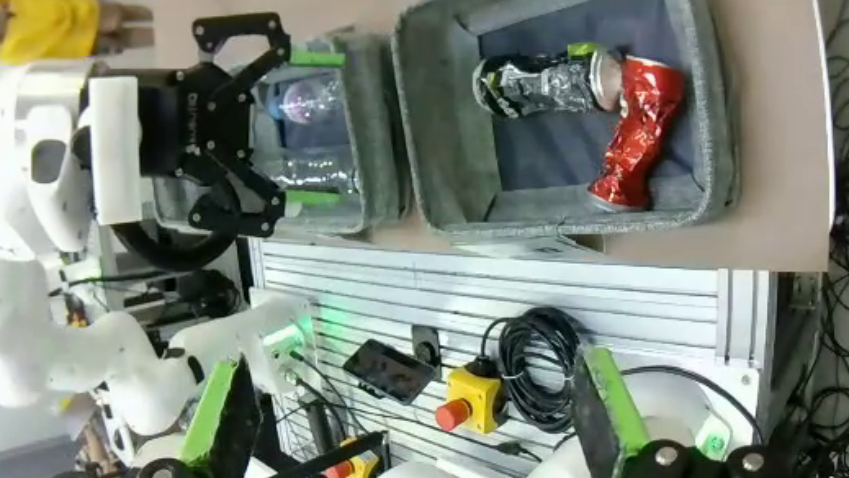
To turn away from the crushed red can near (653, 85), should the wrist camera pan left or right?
Left.

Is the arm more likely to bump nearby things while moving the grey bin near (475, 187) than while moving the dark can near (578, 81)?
Yes.

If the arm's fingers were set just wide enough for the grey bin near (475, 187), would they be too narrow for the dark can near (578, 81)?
No.

